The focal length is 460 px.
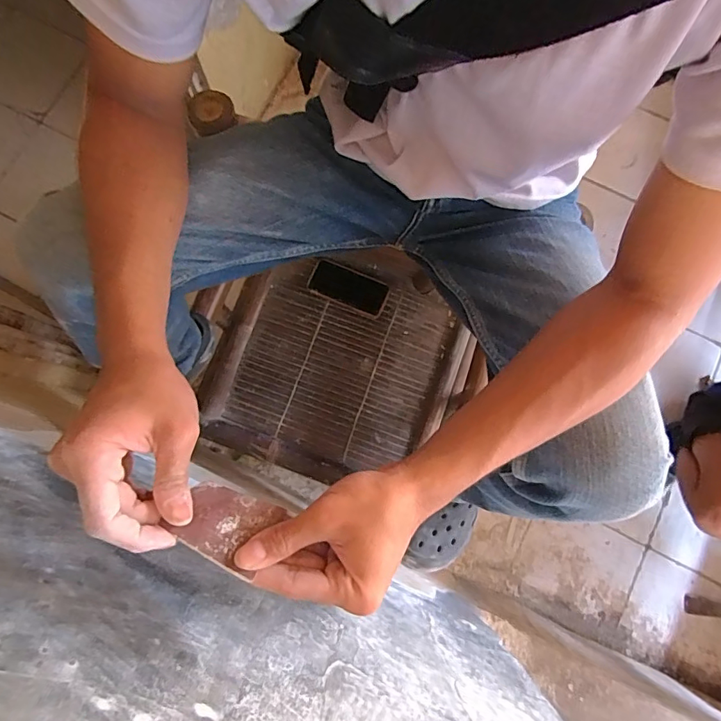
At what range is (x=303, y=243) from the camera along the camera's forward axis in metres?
0.487

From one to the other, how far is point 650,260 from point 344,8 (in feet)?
0.801

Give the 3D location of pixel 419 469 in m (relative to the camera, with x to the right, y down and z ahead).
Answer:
(0.038, 0.071, 0.301)

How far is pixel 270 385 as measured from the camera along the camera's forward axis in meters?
0.981

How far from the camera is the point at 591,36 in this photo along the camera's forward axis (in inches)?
9.31

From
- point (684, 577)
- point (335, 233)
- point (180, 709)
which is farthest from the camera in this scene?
point (684, 577)

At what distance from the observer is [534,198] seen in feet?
1.516

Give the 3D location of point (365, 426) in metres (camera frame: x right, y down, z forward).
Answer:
(0.010, 0.138, 0.968)

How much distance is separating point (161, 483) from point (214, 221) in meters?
0.245

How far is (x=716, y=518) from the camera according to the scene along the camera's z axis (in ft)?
2.895

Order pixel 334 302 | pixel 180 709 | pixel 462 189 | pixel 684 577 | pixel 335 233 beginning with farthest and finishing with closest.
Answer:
pixel 684 577 → pixel 334 302 → pixel 335 233 → pixel 462 189 → pixel 180 709

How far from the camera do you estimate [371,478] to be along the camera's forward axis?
29.5 centimetres

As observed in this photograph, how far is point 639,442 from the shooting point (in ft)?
1.126

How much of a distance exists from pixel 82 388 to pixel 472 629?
1077 mm

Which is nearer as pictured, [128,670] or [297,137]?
[128,670]

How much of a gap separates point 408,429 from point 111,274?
0.737m

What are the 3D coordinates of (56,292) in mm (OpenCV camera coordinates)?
(-272, -61, 415)

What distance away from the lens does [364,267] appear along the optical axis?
102.5 cm

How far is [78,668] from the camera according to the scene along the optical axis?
27.2 centimetres

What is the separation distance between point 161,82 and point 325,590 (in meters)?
0.357

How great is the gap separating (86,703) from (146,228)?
29.2 cm

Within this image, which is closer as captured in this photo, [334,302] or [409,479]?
[409,479]

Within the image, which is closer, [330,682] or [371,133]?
[330,682]
